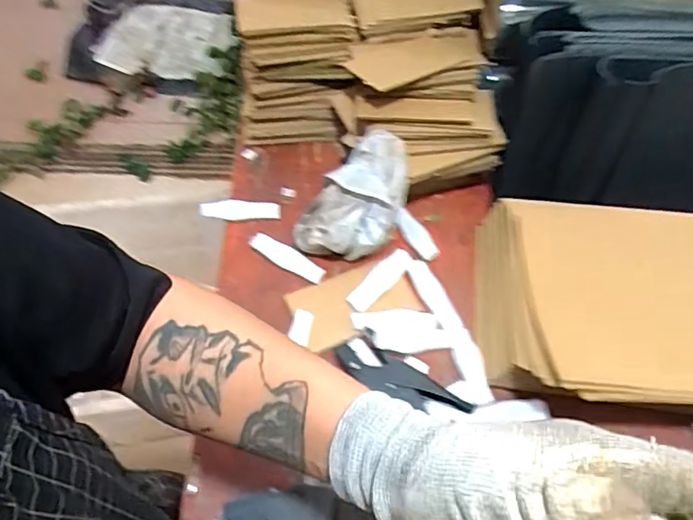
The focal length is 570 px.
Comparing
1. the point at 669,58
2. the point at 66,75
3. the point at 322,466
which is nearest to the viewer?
the point at 322,466

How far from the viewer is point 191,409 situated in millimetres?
327

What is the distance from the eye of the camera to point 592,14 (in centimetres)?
62.6

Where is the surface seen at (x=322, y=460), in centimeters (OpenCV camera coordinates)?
(-1.2, 9.6, 27.7)

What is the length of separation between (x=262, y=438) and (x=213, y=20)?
210.5 cm

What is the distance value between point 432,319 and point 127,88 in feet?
5.928

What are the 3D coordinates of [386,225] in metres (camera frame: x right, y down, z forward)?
(0.045, -0.040, 0.649)

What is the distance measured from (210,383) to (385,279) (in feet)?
1.239

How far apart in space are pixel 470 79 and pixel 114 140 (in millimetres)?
1556

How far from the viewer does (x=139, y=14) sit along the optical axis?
2.308m

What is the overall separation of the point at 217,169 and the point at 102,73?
2.432 ft

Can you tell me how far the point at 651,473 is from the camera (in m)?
0.203

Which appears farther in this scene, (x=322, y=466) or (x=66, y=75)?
(x=66, y=75)

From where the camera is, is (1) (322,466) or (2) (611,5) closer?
(1) (322,466)

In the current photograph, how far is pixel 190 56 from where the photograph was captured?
207.4cm

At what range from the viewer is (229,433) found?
0.319 meters

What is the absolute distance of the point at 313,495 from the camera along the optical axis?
40.2cm

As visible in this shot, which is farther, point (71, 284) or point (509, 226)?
point (509, 226)

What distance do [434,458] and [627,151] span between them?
0.557 meters

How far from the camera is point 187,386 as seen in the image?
0.324m

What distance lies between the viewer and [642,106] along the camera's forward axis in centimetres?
59.7

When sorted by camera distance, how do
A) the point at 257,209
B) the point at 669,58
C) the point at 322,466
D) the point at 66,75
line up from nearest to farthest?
the point at 322,466 < the point at 669,58 < the point at 257,209 < the point at 66,75

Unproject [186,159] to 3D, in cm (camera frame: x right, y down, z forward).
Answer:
(-52.2, -32.7, 185.3)
